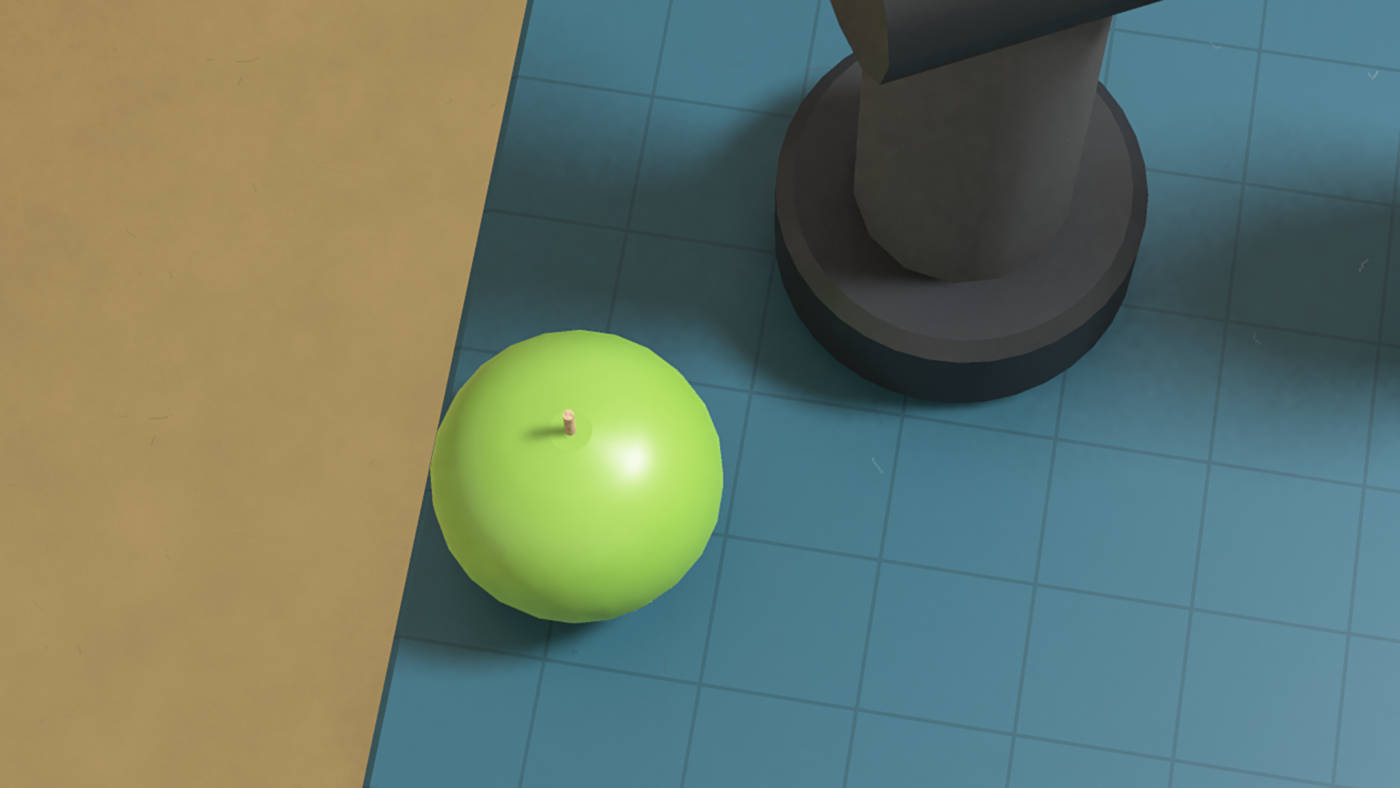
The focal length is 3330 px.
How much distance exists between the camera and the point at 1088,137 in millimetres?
794

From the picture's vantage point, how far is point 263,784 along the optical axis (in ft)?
5.024

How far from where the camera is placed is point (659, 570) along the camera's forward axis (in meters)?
0.752

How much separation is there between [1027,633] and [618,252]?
139mm

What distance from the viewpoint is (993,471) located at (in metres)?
0.802

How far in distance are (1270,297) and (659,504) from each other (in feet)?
0.568

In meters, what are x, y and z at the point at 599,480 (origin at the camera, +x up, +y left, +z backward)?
(-0.019, 0.022, -0.738)

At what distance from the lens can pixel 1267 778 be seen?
2.540 feet

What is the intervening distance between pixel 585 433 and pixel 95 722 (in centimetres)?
85.4

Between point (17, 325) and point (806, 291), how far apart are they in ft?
2.940

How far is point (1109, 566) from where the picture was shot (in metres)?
0.793

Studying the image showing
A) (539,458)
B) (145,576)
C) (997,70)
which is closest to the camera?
(997,70)

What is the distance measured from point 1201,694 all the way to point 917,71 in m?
0.203

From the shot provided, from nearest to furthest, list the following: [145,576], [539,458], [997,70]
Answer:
[997,70]
[539,458]
[145,576]

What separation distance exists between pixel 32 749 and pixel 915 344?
0.859 m

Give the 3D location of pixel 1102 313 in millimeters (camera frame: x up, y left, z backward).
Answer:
(19, -95, -788)

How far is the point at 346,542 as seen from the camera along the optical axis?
1.572 metres

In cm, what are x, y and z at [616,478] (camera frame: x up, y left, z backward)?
(-1.9, 1.9, -73.9)

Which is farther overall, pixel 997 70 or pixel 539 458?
pixel 539 458

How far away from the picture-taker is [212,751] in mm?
1537

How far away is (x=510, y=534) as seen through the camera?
0.742 m

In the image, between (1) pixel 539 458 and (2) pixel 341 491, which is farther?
(2) pixel 341 491

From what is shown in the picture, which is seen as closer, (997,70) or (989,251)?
(997,70)
